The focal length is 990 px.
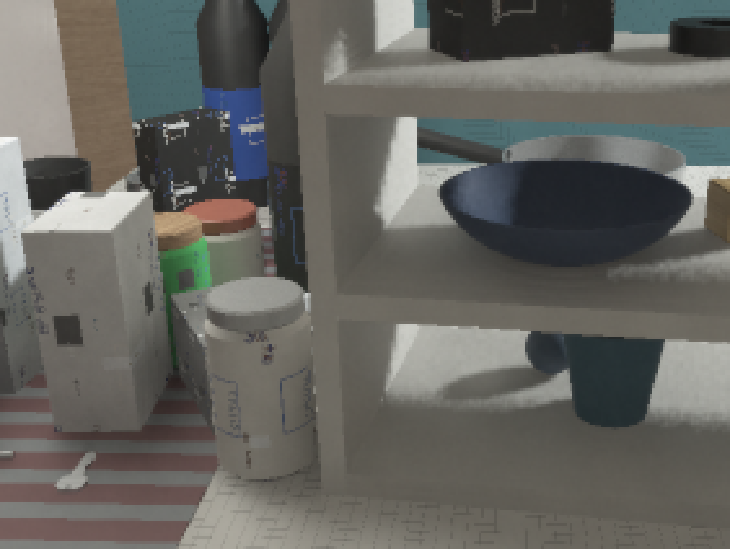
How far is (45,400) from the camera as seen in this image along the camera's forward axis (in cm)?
83.8

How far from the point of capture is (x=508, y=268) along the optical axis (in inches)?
26.01

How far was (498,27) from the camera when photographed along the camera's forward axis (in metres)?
0.65

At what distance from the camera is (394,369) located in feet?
2.65

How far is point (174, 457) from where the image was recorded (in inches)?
29.27

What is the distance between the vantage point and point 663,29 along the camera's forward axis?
1.37m

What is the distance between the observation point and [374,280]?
25.57 inches
